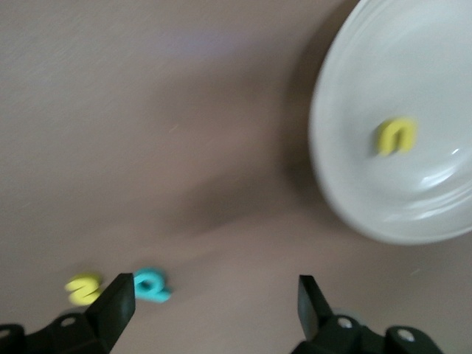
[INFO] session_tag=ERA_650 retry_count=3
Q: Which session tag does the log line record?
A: ERA_650
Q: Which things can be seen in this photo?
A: A white plate, two yellow letter-shaped pieces, a blue letter-shaped piece and two black gripper fingers are in view.
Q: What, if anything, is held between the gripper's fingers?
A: Nothing is held between the gripper's fingers.
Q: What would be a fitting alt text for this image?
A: A robot gripper's view of a plain surface with colourful toy letters and a white dish.
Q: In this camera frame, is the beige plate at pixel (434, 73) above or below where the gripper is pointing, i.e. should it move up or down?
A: up
